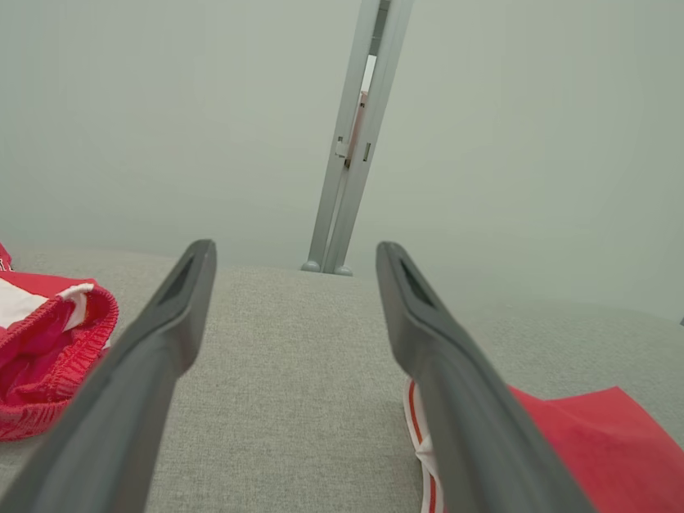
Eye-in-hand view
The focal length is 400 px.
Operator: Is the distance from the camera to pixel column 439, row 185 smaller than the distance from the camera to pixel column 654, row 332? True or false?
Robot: false
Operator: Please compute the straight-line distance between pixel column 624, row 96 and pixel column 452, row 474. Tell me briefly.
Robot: 98.9 centimeters
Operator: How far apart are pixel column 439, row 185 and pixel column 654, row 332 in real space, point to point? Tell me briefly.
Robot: approx 40.6 centimeters
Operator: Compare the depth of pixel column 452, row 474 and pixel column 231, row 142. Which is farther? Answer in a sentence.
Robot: My answer is pixel column 231, row 142.
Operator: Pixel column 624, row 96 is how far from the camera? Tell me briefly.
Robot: Approximately 82.8 centimeters.
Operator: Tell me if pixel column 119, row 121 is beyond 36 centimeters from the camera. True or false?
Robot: true
